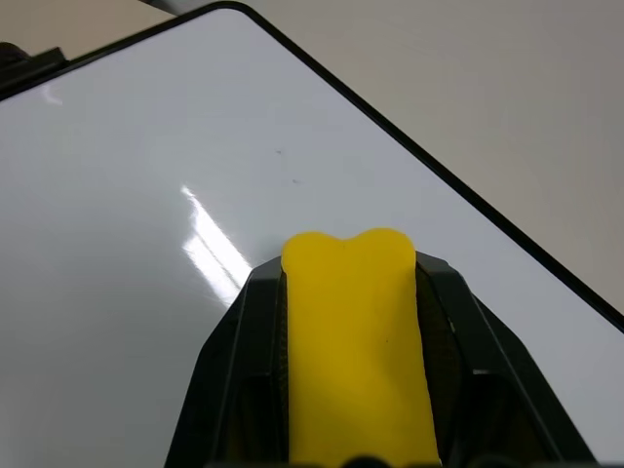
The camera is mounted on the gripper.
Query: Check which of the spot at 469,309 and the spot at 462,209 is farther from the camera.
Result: spot at 462,209
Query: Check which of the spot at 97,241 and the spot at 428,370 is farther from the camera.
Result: spot at 97,241
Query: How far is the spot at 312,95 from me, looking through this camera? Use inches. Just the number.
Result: 5.3
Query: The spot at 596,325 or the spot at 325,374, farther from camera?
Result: spot at 596,325
